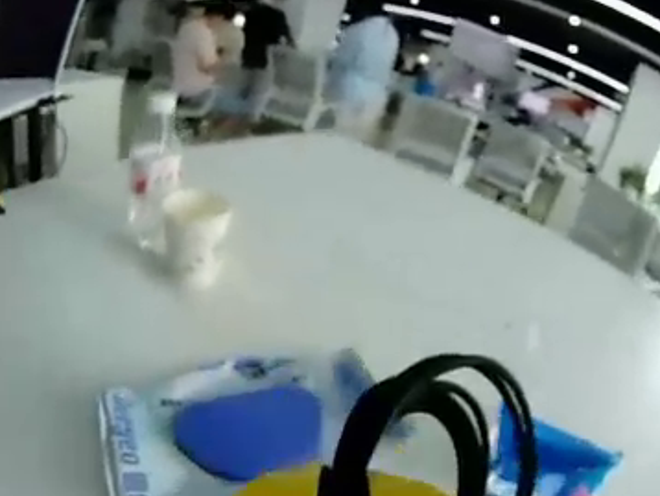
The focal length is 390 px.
Of the spot at (555, 423) and the spot at (548, 354), the one in front from the camera's view is the spot at (555, 423).
In the comparison between the spot at (225, 295) and the spot at (26, 419), the closer to the camera is the spot at (26, 419).
Relative to the camera, the spot at (104, 159) sits at a depth of 185.1 cm.
The nearer to the camera, of the spot at (194, 170) and the spot at (170, 209), is the spot at (170, 209).
The spot at (555, 423) and the spot at (104, 159) sit about 222.0 cm from each other.
